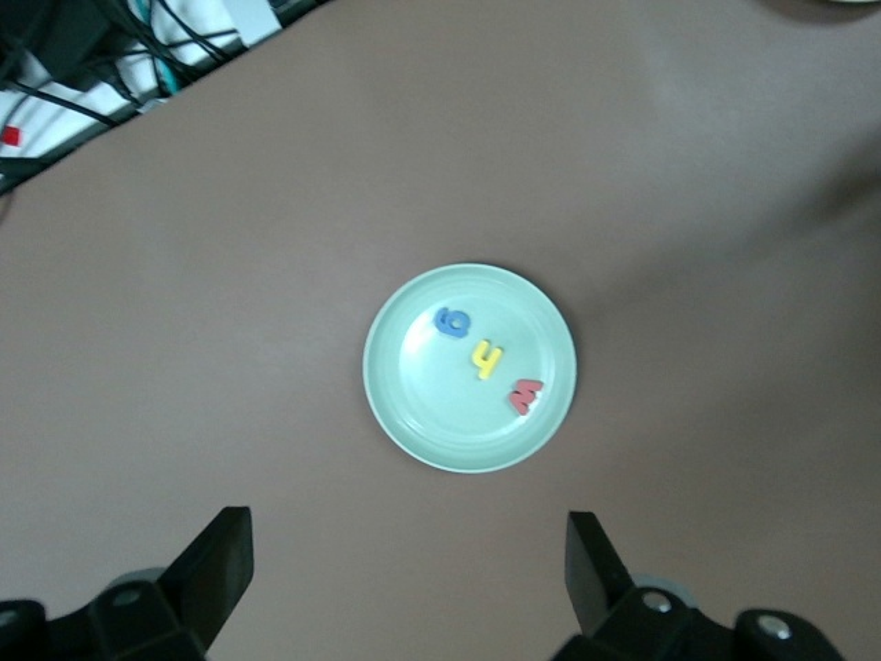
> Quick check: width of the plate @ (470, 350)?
Approximately 200 millimeters.
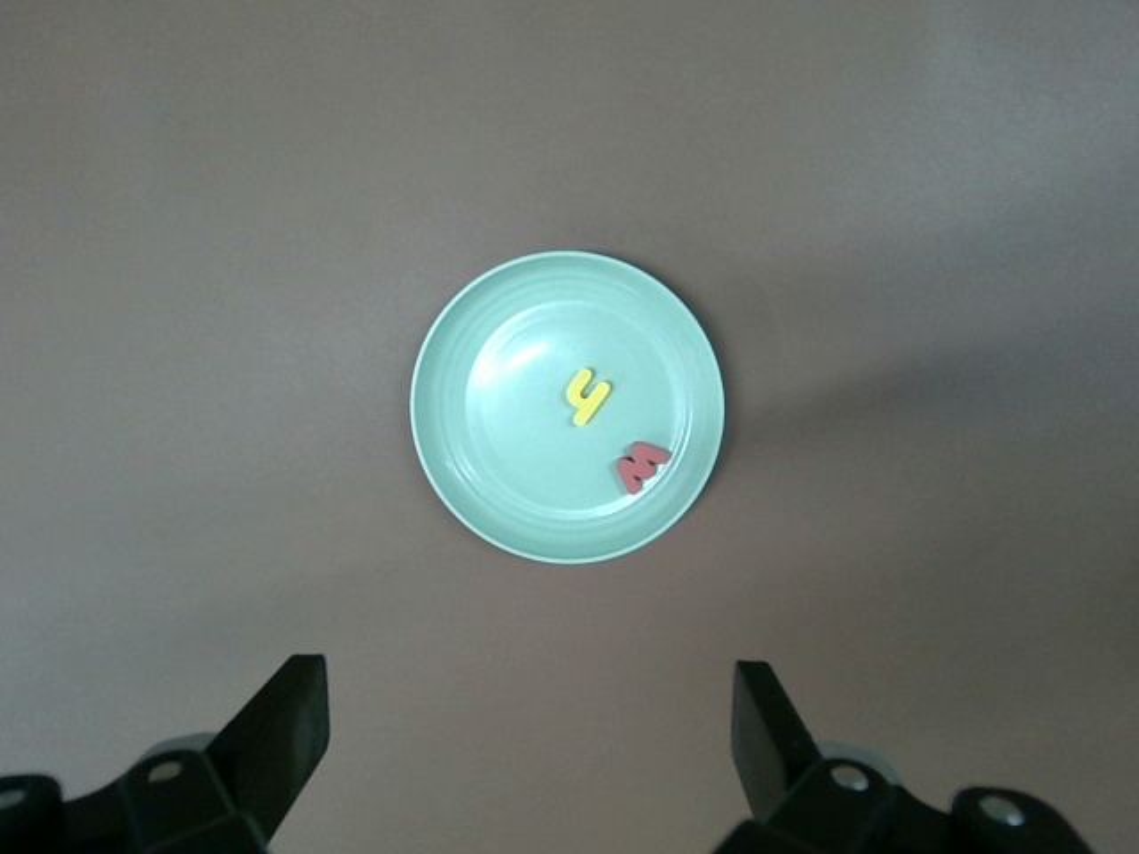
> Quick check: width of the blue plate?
Approximately 198 millimeters.
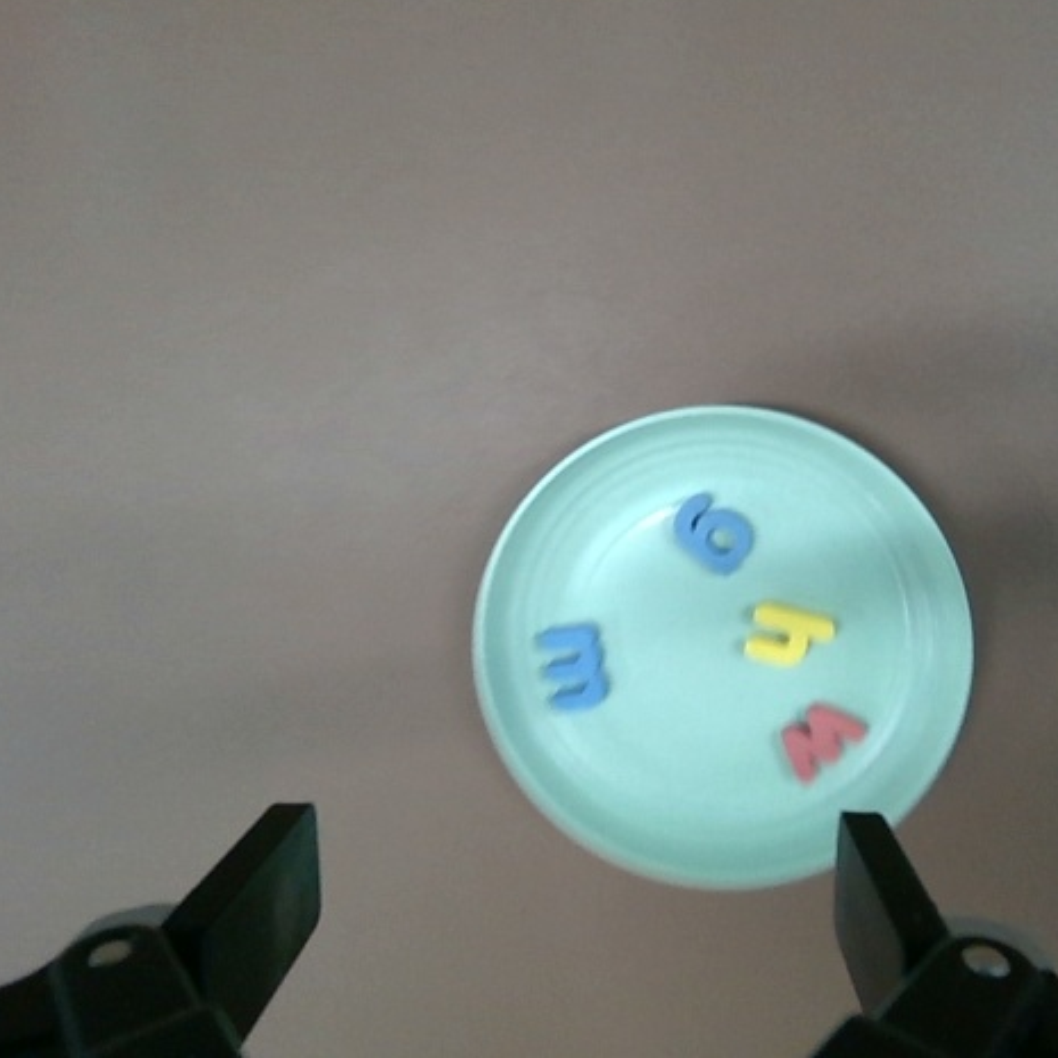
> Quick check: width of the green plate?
Approximately 199 millimeters.
